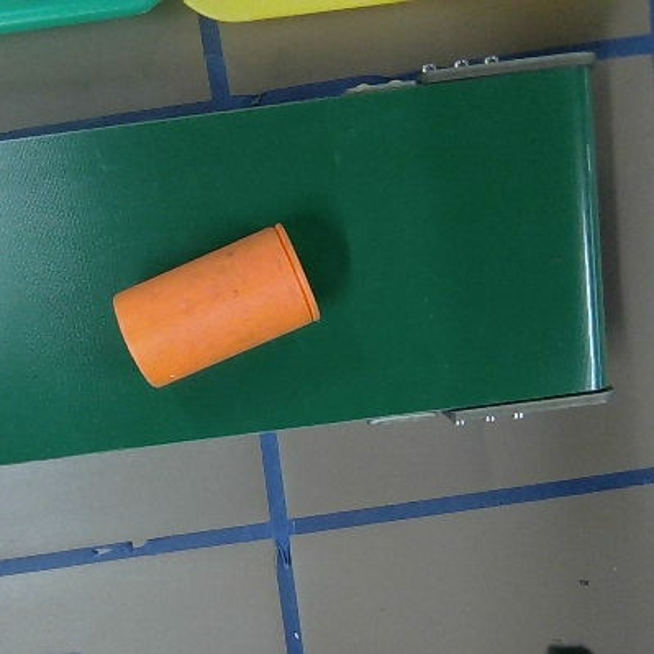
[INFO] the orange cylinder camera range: 330 millimeters
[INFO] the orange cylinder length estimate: 83 millimeters
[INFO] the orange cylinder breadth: 46 millimeters
